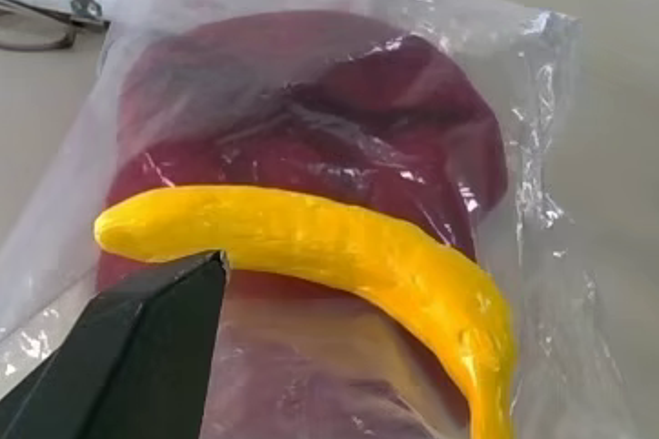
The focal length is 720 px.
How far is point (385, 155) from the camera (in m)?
0.27
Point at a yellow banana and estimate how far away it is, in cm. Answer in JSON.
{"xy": [357, 250], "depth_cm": 21.1}
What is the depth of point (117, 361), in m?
0.07
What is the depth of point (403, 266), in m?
0.21
